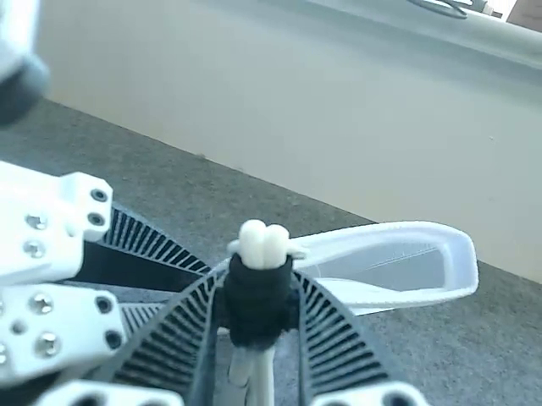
In this picture, how far from the camera is pixel (166,227)? (in cm) Roughly is fine. Write numbers in words. forty-two centimetres
From where this photo was taken, how far away is pixel (367,117)? (in cm) Roughly is fine. Write numbers in words. forty-seven centimetres
how far away is pixel (102,156) from the camera in this shot
(in cm) Roughly is fine. Write numbers in words. fifty centimetres
If I'm looking through this camera, how far away is pixel (481,91)? (in cm) Roughly is fine. Write numbers in words. forty-three centimetres
Find the distance between pixel (257,111) and the camera. (in cm) Roughly is fine. Write numbers in words. fifty centimetres
I want to know how far pixel (290,85) is from the camera. (in cm) Roughly is fine. Write numbers in words. forty-seven centimetres
